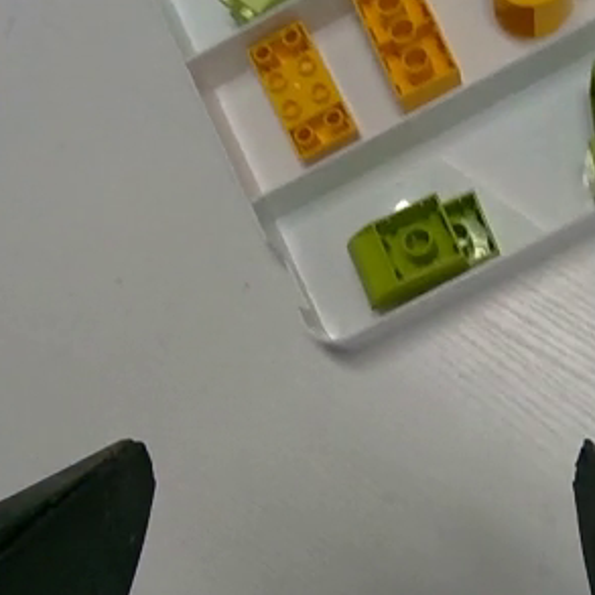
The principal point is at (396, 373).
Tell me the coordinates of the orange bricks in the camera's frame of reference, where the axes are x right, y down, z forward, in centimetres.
(0.4, -16.6, 38.5)
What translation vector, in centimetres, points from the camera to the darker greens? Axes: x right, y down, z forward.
(0.9, -5.5, 35.7)
